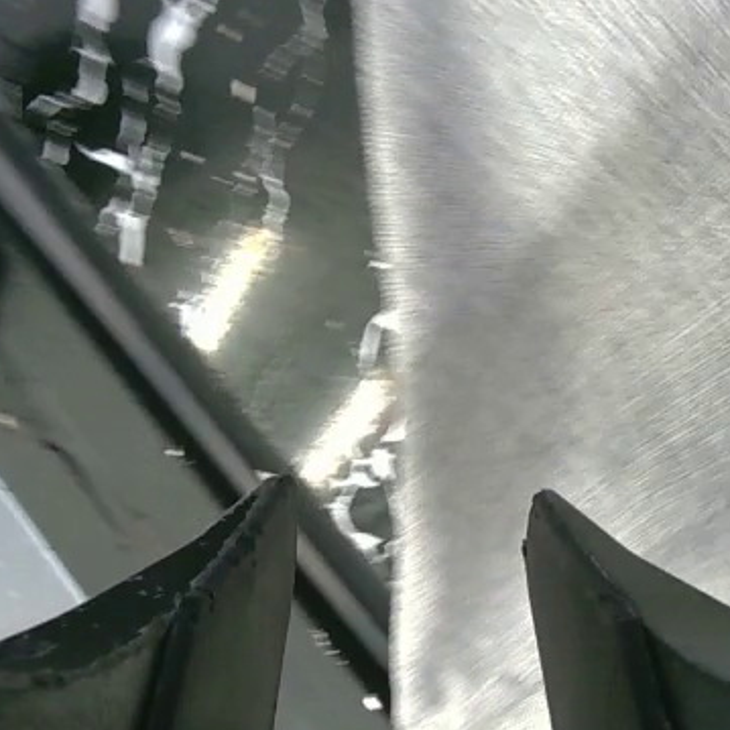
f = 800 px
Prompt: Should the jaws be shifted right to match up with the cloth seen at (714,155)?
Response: yes

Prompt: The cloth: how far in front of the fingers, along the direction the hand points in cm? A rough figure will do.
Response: 4 centimetres

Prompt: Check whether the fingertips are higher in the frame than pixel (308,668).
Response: yes

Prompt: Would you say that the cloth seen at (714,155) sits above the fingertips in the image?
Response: yes

